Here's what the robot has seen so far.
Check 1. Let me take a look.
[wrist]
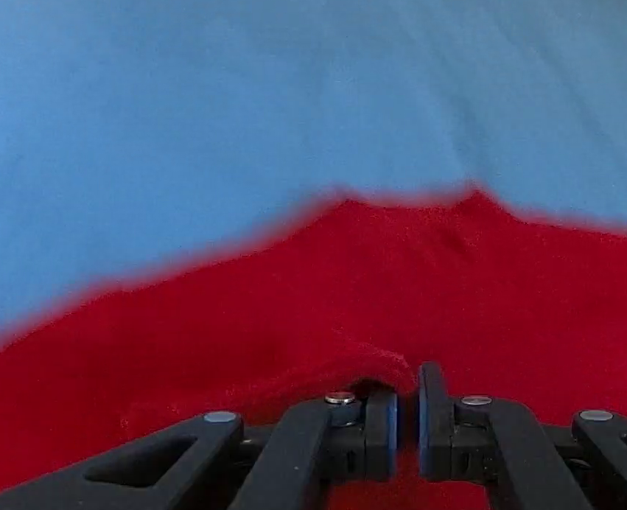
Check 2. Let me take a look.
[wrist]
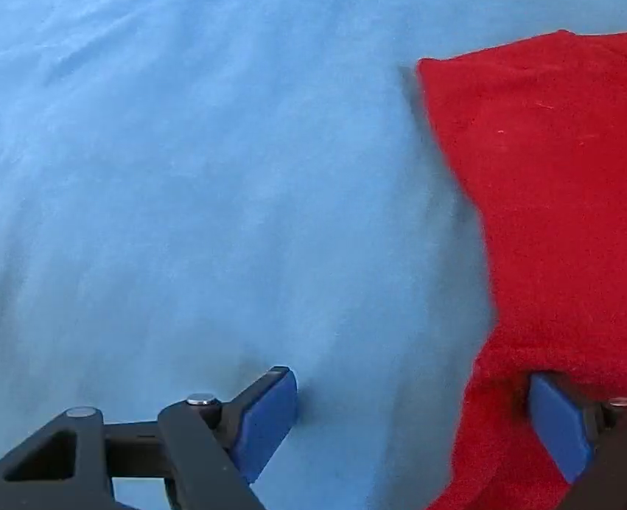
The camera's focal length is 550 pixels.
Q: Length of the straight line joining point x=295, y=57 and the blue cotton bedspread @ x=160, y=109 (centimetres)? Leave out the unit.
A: 6.3
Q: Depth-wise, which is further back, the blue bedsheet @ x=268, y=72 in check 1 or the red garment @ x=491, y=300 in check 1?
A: blue bedsheet
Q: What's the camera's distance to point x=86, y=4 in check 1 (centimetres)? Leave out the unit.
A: 55.7
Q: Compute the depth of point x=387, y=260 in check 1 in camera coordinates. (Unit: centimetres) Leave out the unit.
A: 28.2
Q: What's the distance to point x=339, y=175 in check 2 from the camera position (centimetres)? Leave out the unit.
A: 19.2
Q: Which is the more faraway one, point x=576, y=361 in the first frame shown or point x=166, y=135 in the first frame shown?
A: point x=166, y=135 in the first frame shown
